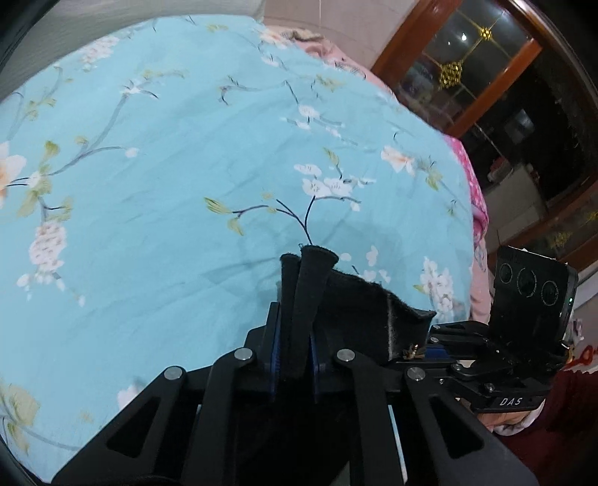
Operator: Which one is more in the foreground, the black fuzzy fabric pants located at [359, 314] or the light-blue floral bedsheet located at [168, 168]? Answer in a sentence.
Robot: That would be the black fuzzy fabric pants.
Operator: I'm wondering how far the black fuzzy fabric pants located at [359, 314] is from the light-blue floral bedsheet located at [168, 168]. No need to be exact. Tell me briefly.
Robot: Estimated: 17 cm.
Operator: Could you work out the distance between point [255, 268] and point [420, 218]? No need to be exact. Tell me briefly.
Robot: About 20 cm apart.
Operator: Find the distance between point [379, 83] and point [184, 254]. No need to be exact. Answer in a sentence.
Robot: That's roughly 168 cm.
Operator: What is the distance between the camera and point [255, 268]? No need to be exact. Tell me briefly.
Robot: 15 cm.
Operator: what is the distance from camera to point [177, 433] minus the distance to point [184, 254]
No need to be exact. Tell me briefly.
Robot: Approximately -9 cm.
